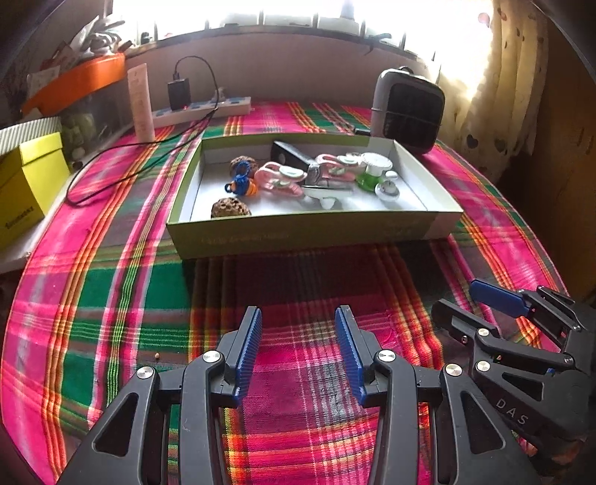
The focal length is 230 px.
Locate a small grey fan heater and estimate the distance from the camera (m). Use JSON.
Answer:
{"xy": [407, 112], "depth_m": 0.267}

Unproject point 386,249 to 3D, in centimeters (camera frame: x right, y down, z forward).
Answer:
(7.3, -0.3, 17.8)

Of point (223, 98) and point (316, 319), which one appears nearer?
point (316, 319)

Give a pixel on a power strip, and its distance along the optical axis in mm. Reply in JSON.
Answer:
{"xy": [201, 110], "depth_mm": 359}

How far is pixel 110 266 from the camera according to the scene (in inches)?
5.72

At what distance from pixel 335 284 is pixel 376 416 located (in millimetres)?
91

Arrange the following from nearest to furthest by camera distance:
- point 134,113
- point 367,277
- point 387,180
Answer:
point 367,277 → point 387,180 → point 134,113

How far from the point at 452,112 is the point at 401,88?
0.53 meters

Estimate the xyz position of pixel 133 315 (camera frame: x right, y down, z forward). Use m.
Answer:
(-0.113, 0.042, 0.124)

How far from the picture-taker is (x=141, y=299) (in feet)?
0.43

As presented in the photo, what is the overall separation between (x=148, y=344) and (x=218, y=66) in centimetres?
61.1

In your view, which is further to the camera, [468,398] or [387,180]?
[387,180]

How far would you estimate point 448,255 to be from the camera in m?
0.18

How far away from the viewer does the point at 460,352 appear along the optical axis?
121mm

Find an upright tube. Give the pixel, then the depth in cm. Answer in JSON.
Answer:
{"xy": [142, 102], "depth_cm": 24.5}

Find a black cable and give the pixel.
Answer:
(117, 145)

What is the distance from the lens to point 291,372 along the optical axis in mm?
114

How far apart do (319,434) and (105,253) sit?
21.6cm

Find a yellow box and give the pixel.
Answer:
(30, 182)

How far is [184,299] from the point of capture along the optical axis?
13.7 centimetres

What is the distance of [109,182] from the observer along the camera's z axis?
8.78 inches

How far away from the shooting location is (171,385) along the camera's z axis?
0.06 metres
